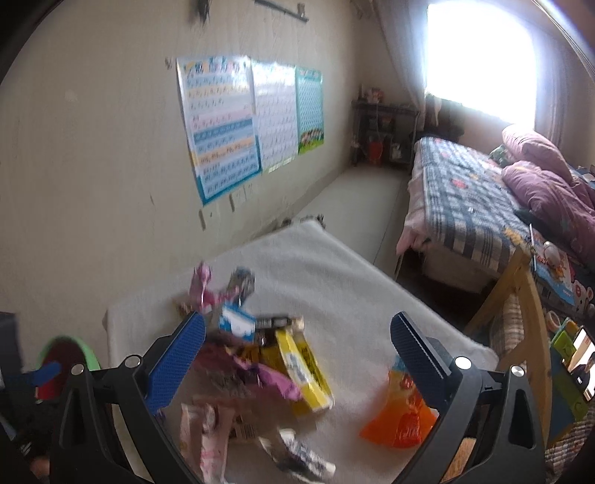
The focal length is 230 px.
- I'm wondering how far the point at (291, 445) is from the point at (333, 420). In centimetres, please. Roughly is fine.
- Approximately 7 cm
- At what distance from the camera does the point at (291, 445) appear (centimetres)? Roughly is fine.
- Approximately 18 cm
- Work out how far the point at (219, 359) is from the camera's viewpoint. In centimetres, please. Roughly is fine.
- Approximately 23 cm
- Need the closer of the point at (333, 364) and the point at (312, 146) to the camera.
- The point at (333, 364)
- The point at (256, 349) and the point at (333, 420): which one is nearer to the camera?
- The point at (333, 420)
